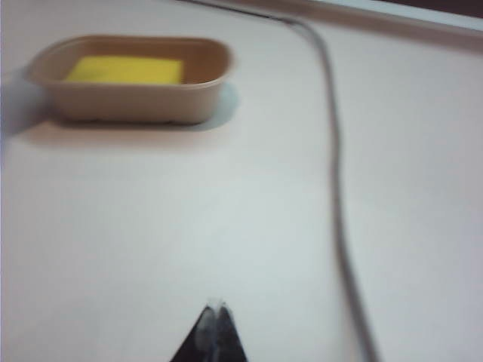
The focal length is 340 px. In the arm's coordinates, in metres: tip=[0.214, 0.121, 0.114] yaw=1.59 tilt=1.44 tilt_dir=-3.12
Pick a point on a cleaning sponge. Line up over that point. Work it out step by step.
Cleaning sponge: pixel (125, 70)
Going straight down, the gripper lands: below the picture
Offset right in the picture: about -0.120 m
Offset up in the picture: about 0.289 m
Picture right, in the arm's axes = (cos(yaw), sin(yaw)) = (cos(1.59), sin(1.59)) = (-0.019, 1.000)
Picture up, in the arm's axes = (-sin(yaw), cos(yaw)) = (-1.000, -0.019)
Move = offset right * picture right + offset up * picture up = -0.120 * (-0.019, 1.000) + 0.289 * (-1.000, -0.019) = (-0.287, -0.125) m
New position = tip + move = (0.214, 0.121) + (-0.287, -0.125) = (-0.073, -0.004) m
Distance to move = sqrt((-0.287)^2 + (-0.125)^2) = 0.313 m
Lined up before moving (within 0.02 m)? 0.313 >= 0.02, so no
